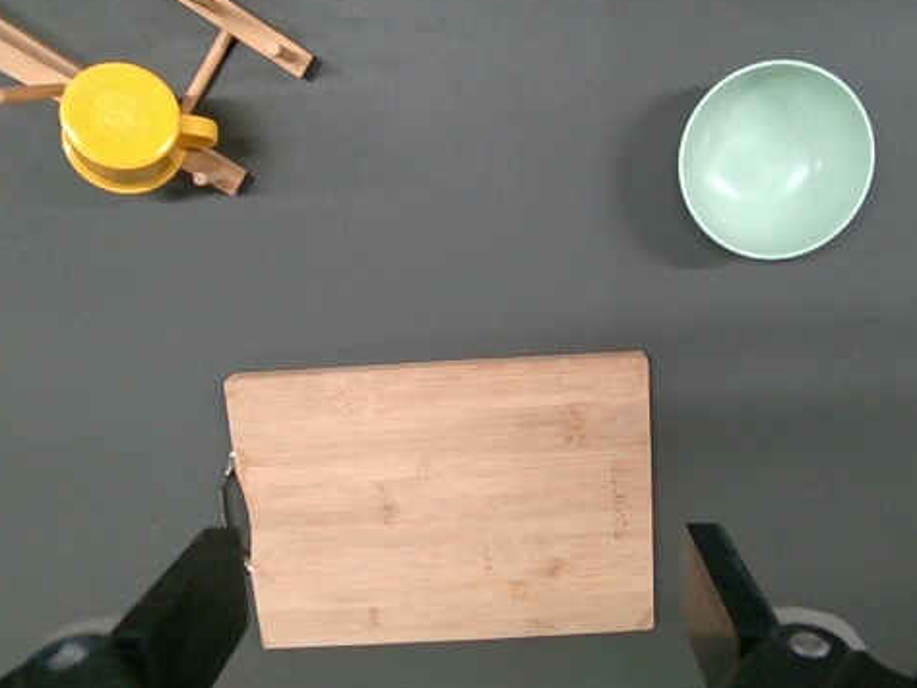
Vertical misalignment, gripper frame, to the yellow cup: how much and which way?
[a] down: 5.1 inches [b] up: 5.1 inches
b
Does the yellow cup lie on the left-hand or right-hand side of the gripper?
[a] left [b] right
a
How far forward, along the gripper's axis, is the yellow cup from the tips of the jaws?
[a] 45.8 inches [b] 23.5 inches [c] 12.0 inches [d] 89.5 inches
c
